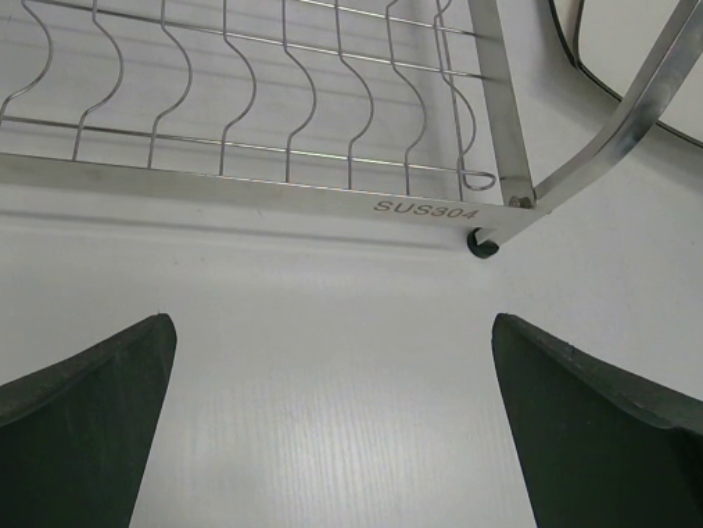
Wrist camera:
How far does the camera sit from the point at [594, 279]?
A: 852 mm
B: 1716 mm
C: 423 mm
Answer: C
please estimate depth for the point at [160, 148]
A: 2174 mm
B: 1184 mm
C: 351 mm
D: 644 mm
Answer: C
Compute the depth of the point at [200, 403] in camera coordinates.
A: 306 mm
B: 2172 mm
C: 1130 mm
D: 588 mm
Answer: A
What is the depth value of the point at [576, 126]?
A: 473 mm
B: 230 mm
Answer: A
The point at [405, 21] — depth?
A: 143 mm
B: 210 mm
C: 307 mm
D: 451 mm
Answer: D
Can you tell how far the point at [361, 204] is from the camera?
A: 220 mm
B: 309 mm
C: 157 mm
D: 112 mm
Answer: B
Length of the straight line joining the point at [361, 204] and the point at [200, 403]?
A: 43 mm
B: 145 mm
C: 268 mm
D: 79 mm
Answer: B
